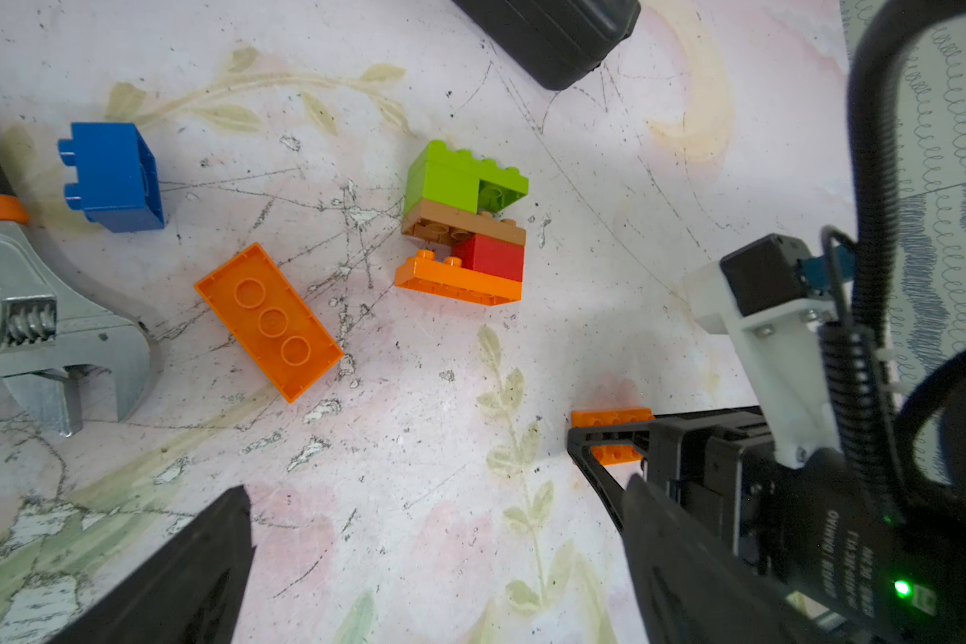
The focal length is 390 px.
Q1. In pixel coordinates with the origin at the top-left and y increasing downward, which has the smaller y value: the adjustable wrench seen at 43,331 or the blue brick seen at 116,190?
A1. the blue brick

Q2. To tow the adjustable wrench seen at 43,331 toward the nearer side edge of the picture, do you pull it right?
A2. no

